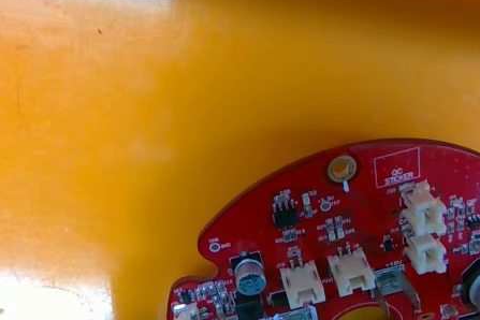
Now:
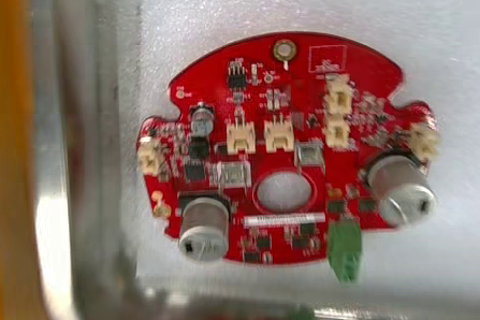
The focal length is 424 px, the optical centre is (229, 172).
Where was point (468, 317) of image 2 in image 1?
out of view
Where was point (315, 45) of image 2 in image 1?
moved
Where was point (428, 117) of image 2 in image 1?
out of view
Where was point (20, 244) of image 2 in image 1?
out of view
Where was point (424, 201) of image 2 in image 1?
out of view
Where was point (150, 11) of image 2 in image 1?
out of view
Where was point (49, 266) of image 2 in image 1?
out of view
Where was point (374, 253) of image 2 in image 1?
out of view
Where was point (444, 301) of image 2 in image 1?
out of view
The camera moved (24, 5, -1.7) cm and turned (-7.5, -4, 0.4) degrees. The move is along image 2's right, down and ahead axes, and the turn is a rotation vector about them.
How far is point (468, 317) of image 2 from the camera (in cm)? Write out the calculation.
Match in image 1: out of view, so can't triangulate
Depth ≈ 17.3 cm
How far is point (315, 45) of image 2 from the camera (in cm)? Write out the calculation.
Match in image 1: it moved, so can't triangulate
Depth ≈ 11.0 cm
